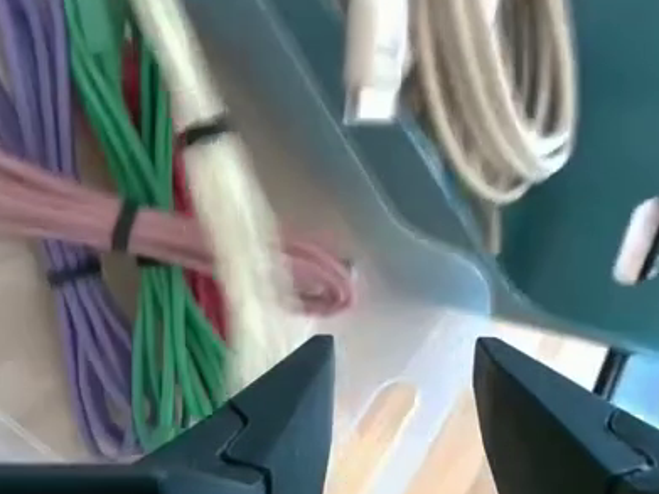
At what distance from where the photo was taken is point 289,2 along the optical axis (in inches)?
6.08

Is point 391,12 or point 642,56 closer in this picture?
point 391,12

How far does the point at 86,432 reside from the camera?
0.175 metres

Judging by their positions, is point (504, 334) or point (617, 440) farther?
point (504, 334)

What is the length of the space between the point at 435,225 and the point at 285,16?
0.088 metres

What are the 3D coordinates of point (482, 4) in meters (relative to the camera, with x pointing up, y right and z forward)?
(0.080, 0.051, 0.179)

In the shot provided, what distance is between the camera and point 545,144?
21.7 cm

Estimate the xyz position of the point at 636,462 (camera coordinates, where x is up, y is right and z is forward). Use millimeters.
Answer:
(-24, 34, 58)

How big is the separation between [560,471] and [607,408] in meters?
0.011

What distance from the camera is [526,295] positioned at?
288 mm

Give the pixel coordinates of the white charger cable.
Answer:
(213, 209)

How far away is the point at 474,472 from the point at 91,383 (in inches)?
9.29

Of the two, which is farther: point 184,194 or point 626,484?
point 184,194

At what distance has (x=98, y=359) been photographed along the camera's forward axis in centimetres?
17.2

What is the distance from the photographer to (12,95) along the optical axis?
0.523 feet

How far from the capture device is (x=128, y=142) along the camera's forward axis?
0.158 metres

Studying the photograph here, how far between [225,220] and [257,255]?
0.012 meters

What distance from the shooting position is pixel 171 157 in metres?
0.163
